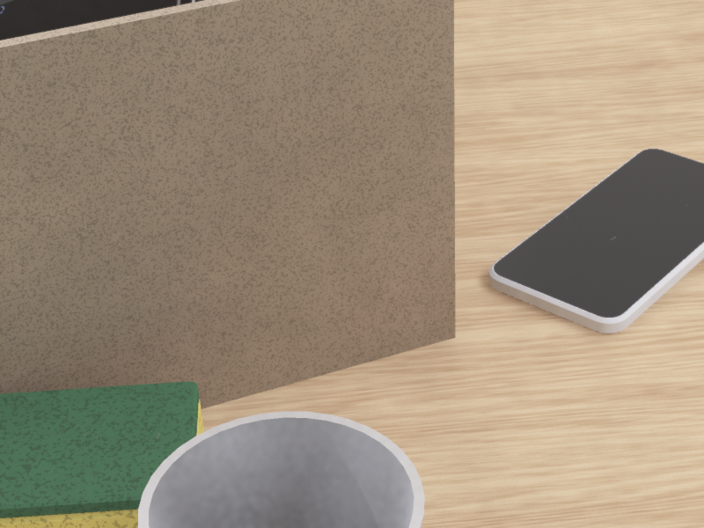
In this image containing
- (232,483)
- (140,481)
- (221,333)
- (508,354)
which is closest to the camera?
(232,483)

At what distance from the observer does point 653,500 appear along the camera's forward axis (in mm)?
529

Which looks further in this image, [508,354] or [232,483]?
[508,354]

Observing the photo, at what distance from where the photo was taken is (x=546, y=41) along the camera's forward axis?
2.801ft

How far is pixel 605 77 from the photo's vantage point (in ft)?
2.663

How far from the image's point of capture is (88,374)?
0.554 meters

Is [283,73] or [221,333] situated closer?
[283,73]

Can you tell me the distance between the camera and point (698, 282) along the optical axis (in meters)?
0.643

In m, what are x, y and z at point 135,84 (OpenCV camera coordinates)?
(-0.075, -0.062, 0.500)

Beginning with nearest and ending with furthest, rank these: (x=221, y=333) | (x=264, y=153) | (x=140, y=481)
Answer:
(x=140, y=481) → (x=264, y=153) → (x=221, y=333)

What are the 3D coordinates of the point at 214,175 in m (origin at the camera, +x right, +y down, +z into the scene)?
(-0.050, -0.032, 0.531)

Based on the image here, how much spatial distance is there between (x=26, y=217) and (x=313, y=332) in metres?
0.132

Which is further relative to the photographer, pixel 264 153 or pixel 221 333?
pixel 221 333

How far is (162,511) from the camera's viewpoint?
42.1 cm

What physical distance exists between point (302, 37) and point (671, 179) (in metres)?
0.256

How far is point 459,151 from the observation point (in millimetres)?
749

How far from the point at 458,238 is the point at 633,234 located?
0.264ft

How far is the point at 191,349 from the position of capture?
1.860 feet

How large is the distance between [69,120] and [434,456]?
18.6 cm

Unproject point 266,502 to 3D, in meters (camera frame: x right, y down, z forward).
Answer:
(-0.027, 0.074, 0.452)

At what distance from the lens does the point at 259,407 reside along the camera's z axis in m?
0.583

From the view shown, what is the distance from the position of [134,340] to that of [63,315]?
3.1cm

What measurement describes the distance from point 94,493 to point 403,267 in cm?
16.5
